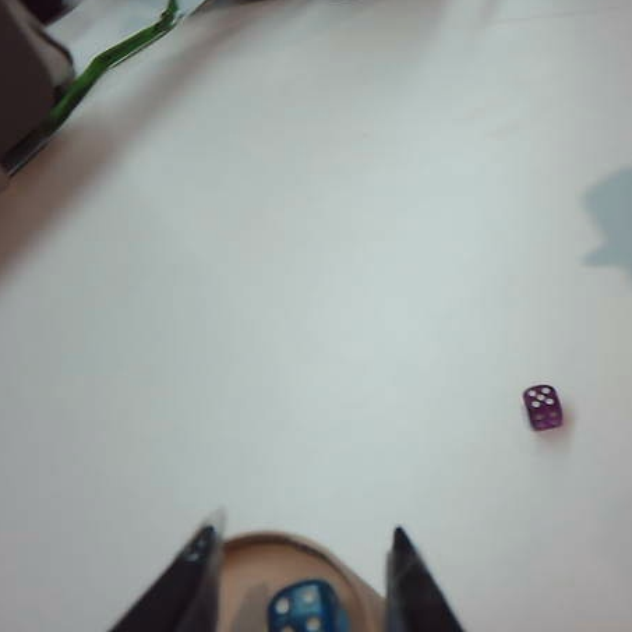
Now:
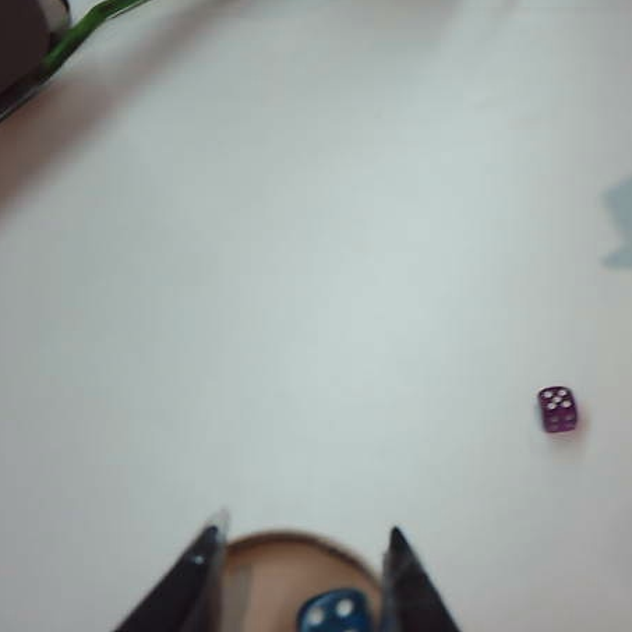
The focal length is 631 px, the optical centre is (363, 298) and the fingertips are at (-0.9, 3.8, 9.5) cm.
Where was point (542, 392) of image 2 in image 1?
[527, 391]
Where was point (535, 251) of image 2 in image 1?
[517, 255]
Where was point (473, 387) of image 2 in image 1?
[463, 390]
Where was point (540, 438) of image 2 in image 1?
[528, 436]
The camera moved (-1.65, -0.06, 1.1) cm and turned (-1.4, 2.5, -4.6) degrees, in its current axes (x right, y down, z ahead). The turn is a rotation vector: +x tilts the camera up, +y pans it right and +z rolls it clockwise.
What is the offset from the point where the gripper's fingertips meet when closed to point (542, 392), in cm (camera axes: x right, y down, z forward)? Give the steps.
In image 1: (527, 391)
Lens distortion: small
Corrected for the turn = (527, 391) rotated by (1.4, -2.5, 4.6) degrees = (490, 386)
Disparity in x = 490 - 542 = -52 px
Pixels from centre = 490 - 363 = 127 px
Depth = (focal length * move right - pixels from centre * move ahead) / disparity = (631 * (-1.65) - 127 * 1.1) / (-52) = (-1041.15 - 139.7) / (-52) = -1180.85 / (-52) = 22.7 cm
Right of the camera = (x - centre x) * depth / focal length = (542 - 363) * 22.7 / 631 = 6.4 cm
Down from the camera = (y - centre y) * depth / focal length = (392 - 298) * 22.7 / 631 = 3.4 cm
From the fingertips = (right, down, depth) - fingertips = (6.4, 3.4, 22.7) - (-0.9, 3.8, 9.5) = (7.3, -0.4, 13.2) cm
Would closing now pinch that exact spot? no
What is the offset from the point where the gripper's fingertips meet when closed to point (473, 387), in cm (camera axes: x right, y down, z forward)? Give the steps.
In image 1: (463, 390)
Lens distortion: small
Corrected for the turn = (463, 390) rotated by (1.4, -2.5, 4.6) degrees = (428, 380)
Disparity in x = 428 - 473 = -45 px
Pixels from centre = 428 - 363 = 65 px
Depth = (focal length * move right - pixels from centre * move ahead) / disparity = (631 * (-1.65) - 65 * 1.1) / (-45) = (-1041.15 - 71.5) / (-45) = -1112.65 / (-45) = 24.7 cm
Right of the camera = (x - centre x) * depth / focal length = (473 - 363) * 24.7 / 631 = 4.3 cm
Down from the camera = (y - centre y) * depth / focal length = (387 - 298) * 24.7 / 631 = 3.5 cm
From the fingertips = (right, down, depth) - fingertips = (4.3, 3.5, 24.7) - (-0.9, 3.8, 9.5) = (5.2, -0.3, 15.2) cm
Would closing now pinch that exact spot? no
